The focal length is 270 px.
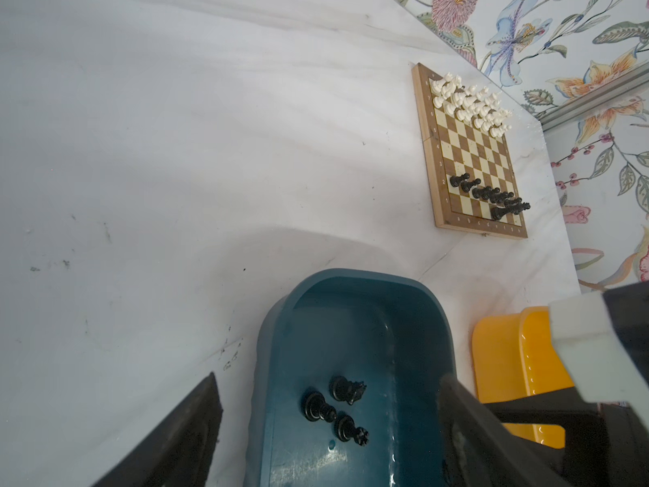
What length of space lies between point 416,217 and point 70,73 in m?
0.342

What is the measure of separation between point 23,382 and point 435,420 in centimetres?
27.5

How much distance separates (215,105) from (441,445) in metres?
0.327

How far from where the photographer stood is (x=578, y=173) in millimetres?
688

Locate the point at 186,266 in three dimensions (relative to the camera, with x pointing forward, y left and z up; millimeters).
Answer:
(200, 99, -15)

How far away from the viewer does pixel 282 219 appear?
0.248 metres

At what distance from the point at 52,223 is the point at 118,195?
0.037 m

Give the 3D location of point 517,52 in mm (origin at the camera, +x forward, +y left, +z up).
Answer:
(585, -427, 396)

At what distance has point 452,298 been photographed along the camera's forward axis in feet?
1.157

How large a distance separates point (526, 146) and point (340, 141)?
54.4cm

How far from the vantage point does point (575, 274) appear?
1.973 ft

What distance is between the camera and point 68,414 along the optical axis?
15.5 centimetres

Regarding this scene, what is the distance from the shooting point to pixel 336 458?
0.226 m

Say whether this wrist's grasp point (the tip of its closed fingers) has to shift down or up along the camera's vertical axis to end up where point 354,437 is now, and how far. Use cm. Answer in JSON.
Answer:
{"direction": "down", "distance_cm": 9.3}

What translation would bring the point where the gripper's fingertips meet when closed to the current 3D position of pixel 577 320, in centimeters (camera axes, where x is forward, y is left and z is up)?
(1.2, -9.9, 2.0)

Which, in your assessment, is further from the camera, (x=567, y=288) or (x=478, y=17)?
(x=567, y=288)

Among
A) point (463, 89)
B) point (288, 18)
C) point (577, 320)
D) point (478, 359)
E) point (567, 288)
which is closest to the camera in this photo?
point (577, 320)

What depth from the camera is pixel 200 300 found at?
20.0 centimetres

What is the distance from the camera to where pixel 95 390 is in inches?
6.40

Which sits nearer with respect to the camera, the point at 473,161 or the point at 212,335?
the point at 212,335

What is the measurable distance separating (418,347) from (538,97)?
0.785 meters

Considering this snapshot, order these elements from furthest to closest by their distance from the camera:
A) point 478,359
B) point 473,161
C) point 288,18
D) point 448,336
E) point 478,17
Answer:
point 478,17
point 473,161
point 478,359
point 288,18
point 448,336

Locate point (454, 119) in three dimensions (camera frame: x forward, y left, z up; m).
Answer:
(0.428, -0.208, 0.185)

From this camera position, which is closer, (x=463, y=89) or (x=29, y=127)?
(x=29, y=127)

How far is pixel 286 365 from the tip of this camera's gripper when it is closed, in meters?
0.134

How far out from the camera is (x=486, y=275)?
408 millimetres

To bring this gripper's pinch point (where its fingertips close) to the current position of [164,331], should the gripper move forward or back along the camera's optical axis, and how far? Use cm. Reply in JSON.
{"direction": "forward", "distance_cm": 9.0}
